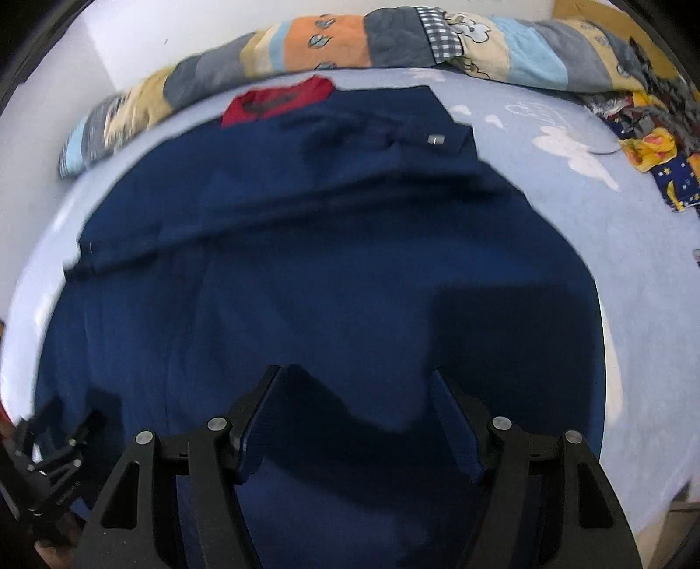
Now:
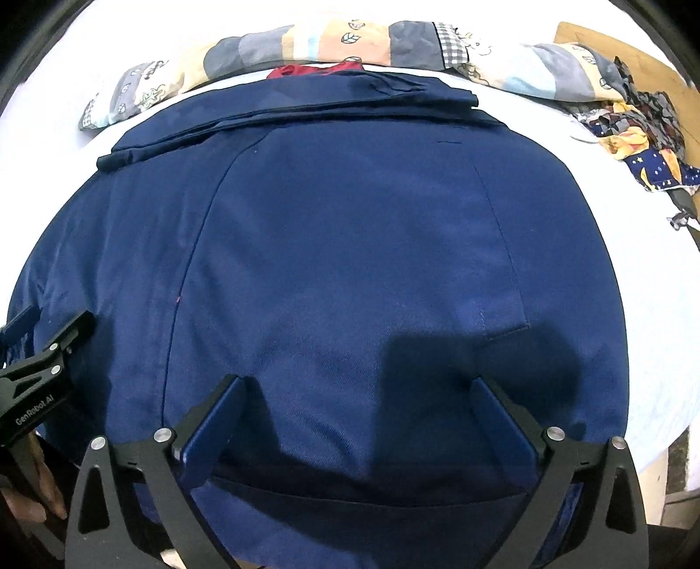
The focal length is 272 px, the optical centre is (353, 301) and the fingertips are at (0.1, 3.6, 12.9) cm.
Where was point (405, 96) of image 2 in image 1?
[376, 173]
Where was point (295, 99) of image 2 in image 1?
[243, 186]
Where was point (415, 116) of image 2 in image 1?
[392, 207]
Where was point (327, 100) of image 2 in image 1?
[277, 191]
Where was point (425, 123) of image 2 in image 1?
[406, 216]
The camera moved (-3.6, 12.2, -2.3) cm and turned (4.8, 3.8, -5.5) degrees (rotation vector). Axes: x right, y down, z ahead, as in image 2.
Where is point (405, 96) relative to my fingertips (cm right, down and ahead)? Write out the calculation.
Match in image 1: (376, 173)
Lens distortion: too large to triangulate
Depth by eye: about 19.5 cm
Right of the camera: about 4.8 cm
Down from the camera: about -19.0 cm
Offset = (right, down, depth) - fingertips = (4.8, -19.0, 19.5) - (0.1, 3.6, 12.9) = (4.7, -22.6, 6.6) cm
Would the fingertips close on that exact spot? no
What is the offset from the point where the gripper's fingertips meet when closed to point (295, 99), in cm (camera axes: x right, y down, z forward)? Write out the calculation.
Match in image 1: (243, 186)
Lens distortion: too large to triangulate
Depth by eye: about 21.5 cm
Right of the camera: about -5.9 cm
Down from the camera: about -20.5 cm
Offset = (right, down, depth) - fingertips = (-5.9, -20.5, 21.5) - (0.1, 3.6, 12.9) = (-6.0, -24.1, 8.6) cm
Would the fingertips close on that exact spot? no
